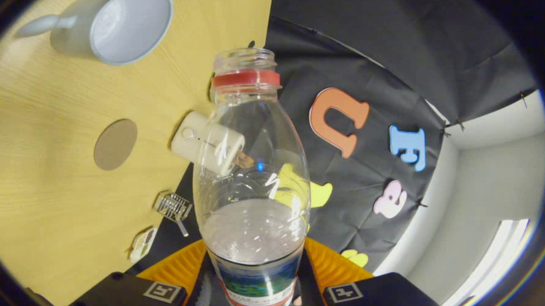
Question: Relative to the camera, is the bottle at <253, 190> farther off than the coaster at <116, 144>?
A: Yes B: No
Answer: B

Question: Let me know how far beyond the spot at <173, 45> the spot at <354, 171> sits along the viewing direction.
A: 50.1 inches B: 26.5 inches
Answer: B

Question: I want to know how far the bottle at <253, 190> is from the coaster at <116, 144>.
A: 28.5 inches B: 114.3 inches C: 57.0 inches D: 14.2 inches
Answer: D

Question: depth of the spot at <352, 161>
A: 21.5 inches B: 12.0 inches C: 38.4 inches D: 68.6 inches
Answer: C

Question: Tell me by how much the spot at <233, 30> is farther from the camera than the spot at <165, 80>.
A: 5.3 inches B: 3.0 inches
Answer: A

